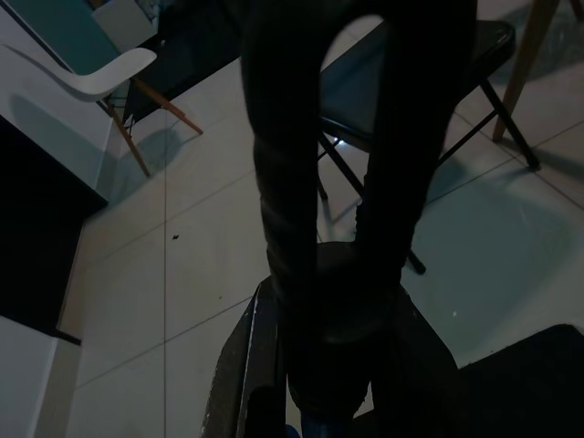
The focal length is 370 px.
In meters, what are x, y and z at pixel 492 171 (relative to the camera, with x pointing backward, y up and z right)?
(-0.959, 0.114, 0.518)

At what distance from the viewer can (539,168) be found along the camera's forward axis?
2.974 feet

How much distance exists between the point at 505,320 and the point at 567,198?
0.32 metres

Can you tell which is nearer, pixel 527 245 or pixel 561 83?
pixel 527 245

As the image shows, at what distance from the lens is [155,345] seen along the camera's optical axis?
1113 mm

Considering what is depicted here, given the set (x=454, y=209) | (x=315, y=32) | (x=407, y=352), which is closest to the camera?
(x=315, y=32)

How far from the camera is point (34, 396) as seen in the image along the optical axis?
1.05 metres

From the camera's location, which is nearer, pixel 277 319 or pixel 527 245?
pixel 277 319

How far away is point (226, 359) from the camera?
7.2 cm

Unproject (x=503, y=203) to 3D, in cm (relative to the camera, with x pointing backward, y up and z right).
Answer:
(-89.4, 2.7, 51.0)

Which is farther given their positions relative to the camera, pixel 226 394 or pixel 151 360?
pixel 151 360

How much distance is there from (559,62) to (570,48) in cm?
6.1

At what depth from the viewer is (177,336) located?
109.7cm

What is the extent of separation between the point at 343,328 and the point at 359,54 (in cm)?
90.2

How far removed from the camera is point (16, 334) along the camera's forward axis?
108.6cm

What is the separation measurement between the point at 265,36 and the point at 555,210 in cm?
98.9

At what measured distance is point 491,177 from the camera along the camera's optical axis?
0.95m

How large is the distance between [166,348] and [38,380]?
378 mm

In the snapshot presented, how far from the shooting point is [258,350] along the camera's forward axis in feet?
0.23

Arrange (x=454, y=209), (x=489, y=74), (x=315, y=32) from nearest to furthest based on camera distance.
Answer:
(x=315, y=32) < (x=489, y=74) < (x=454, y=209)

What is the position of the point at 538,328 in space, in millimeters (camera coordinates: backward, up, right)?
(-736, -224, 490)

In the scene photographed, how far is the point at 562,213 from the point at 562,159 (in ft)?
0.52

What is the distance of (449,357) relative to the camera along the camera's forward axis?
0.233ft
